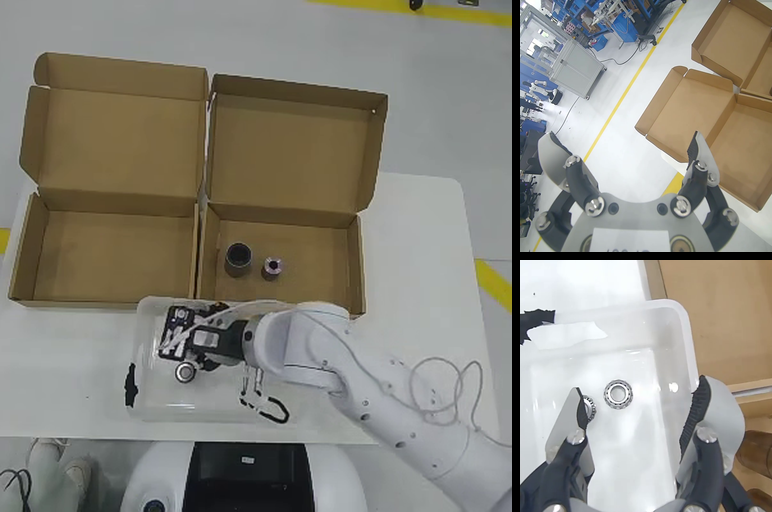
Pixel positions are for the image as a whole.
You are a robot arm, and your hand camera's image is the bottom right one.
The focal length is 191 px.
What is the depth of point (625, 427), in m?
0.248
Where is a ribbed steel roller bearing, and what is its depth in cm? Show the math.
Location: (618, 394)
Opposite edges: (618, 379), (618, 409)
Apparent size = 409 - 379 = 30 px
Physical size ≈ 3.7 cm
Distance = focal length × physical size / apparent size = 191 × 3.7 / 30 = 23.6 cm
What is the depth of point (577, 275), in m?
0.263
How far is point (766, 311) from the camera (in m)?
0.261
